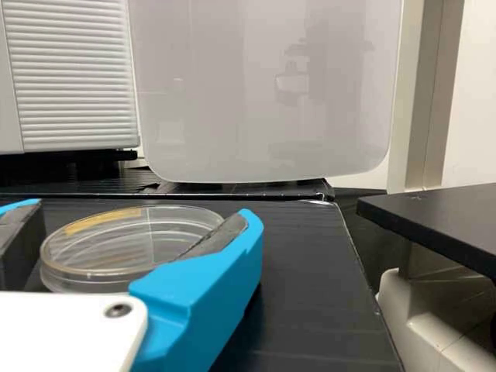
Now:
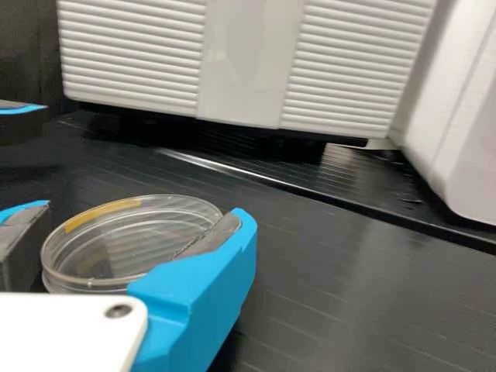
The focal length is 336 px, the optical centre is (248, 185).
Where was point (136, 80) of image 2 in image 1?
out of view
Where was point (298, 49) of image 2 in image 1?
out of view
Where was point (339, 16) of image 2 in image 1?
out of view
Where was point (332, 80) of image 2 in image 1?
[28, 37]
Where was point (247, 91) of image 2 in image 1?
out of view
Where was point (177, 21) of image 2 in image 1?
out of view
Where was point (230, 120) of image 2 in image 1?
out of view
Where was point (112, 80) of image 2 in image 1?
out of view
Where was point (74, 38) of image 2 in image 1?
out of view
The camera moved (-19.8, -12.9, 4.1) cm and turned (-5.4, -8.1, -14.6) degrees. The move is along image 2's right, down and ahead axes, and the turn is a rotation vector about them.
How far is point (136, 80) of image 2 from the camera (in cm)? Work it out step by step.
Match in image 1: out of view, so can't triangulate
Depth ≈ 30.0 cm
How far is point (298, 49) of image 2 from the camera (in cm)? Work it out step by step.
Match in image 1: out of view, so can't triangulate
Depth ≈ 29.3 cm
